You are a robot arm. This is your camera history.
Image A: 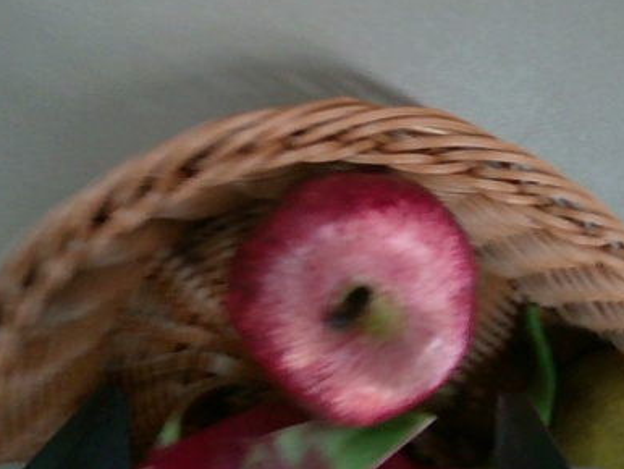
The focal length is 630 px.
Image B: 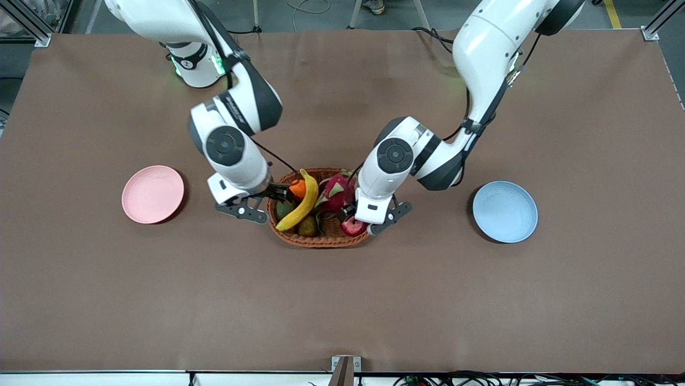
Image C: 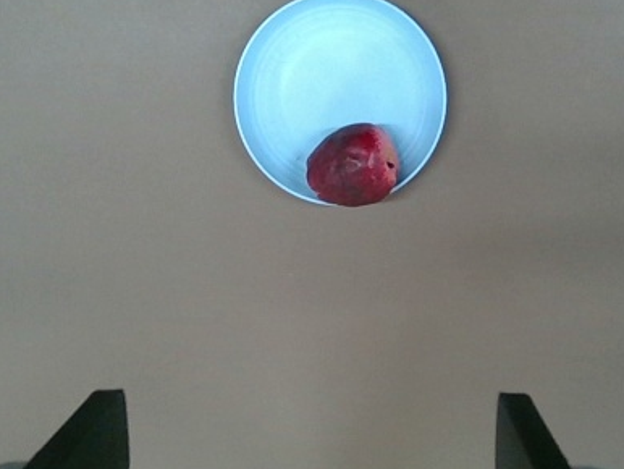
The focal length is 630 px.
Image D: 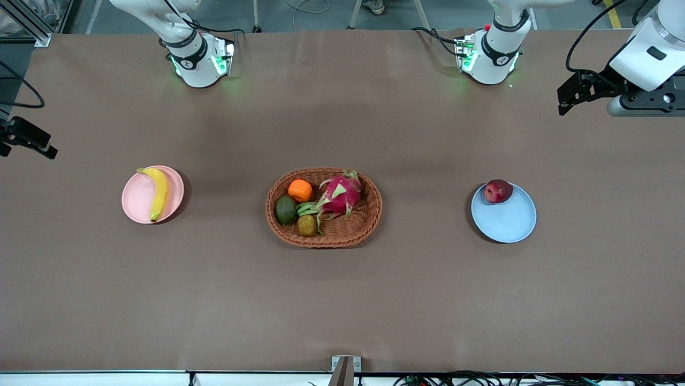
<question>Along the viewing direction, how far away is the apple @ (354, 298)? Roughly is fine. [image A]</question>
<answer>16 cm</answer>
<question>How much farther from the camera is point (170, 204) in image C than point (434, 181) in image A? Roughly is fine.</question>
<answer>46 cm</answer>
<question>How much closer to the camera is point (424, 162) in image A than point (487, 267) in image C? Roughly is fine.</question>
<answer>45 cm</answer>
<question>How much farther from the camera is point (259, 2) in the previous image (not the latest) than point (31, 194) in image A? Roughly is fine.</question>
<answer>35 cm</answer>
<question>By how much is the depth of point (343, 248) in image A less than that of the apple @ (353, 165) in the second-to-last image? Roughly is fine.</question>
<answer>40 cm</answer>
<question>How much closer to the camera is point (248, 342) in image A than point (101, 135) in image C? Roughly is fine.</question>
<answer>47 cm</answer>
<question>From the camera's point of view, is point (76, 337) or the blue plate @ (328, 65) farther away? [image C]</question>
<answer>point (76, 337)</answer>
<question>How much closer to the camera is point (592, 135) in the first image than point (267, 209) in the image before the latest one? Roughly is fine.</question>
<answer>39 cm</answer>
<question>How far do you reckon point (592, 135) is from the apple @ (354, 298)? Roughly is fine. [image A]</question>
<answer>15 cm</answer>
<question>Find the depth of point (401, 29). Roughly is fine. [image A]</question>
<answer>23 cm</answer>
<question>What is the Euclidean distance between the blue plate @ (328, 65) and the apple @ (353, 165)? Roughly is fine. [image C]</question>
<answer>11 cm</answer>
